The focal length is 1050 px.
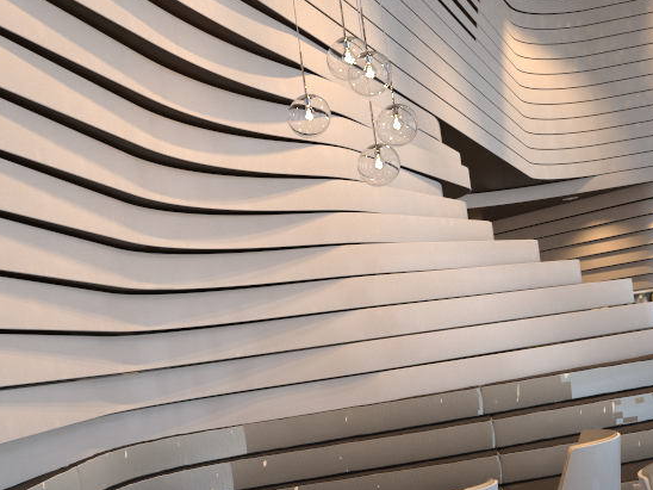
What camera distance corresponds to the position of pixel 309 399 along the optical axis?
18.7 ft

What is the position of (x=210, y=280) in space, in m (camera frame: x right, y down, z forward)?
(-0.58, 0.18, 5.24)

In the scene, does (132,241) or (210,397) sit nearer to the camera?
(132,241)

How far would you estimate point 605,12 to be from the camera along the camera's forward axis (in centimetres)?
1356

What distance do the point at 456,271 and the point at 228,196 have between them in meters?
1.86

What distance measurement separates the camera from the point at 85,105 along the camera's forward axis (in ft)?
12.6

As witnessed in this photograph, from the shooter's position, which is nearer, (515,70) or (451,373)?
(451,373)

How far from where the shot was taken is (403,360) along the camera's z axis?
6.00 metres

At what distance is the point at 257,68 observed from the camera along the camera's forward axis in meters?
5.23

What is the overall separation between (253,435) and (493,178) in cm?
732

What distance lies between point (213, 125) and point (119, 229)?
911 mm

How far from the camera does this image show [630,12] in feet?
44.4

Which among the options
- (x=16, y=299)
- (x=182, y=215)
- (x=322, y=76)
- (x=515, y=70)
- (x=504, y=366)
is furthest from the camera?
(x=515, y=70)

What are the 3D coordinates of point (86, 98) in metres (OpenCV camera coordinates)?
(-0.87, -0.53, 3.85)

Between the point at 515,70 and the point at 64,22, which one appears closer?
the point at 64,22

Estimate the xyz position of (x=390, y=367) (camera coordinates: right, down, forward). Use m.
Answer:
(0.36, 0.69, 5.93)

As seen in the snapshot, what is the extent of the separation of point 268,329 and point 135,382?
88cm

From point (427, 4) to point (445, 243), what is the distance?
272 centimetres

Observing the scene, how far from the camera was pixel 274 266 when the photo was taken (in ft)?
18.3

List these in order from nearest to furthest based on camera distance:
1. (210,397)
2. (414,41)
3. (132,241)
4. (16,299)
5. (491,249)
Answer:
(16,299) < (132,241) < (210,397) < (491,249) < (414,41)

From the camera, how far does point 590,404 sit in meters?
6.16

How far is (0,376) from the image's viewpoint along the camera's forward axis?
10.5 ft

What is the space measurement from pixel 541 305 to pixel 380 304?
1.35 metres
